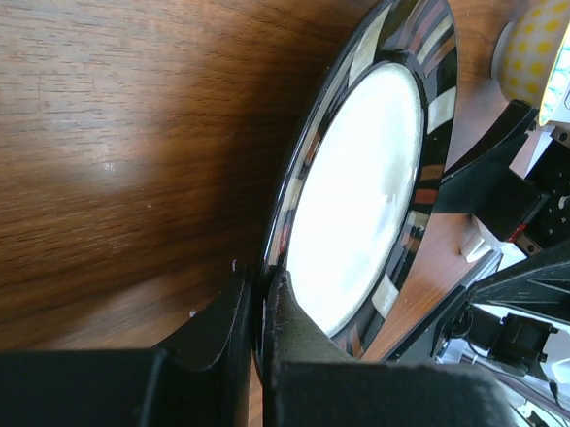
[request] What's the length of the vector from the surface at (x=187, y=281) to the surface at (x=42, y=174) (cm)? Digits only.
[reply] 7.4
[request] How much farther off is the surface at (x=488, y=264) than the surface at (x=438, y=57) (cm)? Digits only.
[reply] 58.1
[request] Tell me how far into the scene the surface at (x=42, y=174) sits, measured from the camera. Use cm. Digits only.
[reply] 10.5
